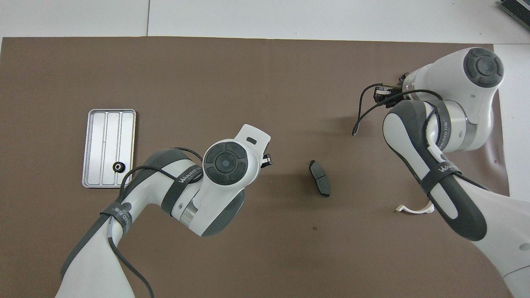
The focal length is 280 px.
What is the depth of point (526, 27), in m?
0.940
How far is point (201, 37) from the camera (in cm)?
92.9
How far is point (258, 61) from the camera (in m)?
0.924
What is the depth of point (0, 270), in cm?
81.7
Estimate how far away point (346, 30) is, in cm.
93.8
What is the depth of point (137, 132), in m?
0.876
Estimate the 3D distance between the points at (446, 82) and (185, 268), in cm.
79.3
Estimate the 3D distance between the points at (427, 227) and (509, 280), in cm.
50.6
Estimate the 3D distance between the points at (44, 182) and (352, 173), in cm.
93.7
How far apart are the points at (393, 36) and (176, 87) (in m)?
0.729
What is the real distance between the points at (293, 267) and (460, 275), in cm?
49.0
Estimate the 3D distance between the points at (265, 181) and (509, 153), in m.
0.764
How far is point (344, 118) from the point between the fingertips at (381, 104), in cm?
12.3
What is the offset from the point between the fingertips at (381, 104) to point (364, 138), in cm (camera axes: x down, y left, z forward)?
9.7, 2.6, 7.3
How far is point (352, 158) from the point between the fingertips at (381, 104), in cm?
18.4
